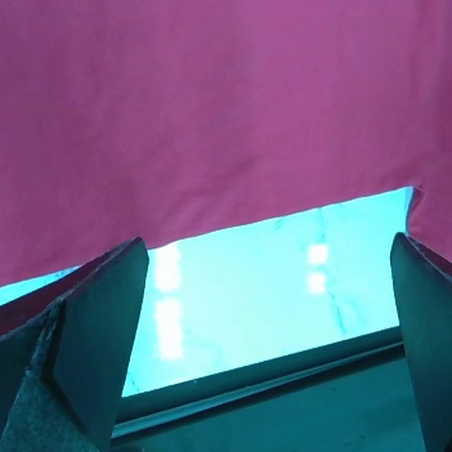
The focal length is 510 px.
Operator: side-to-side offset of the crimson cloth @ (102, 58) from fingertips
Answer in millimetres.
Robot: left: 89 mm
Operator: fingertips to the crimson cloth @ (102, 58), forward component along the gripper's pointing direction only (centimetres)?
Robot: 14.4 cm
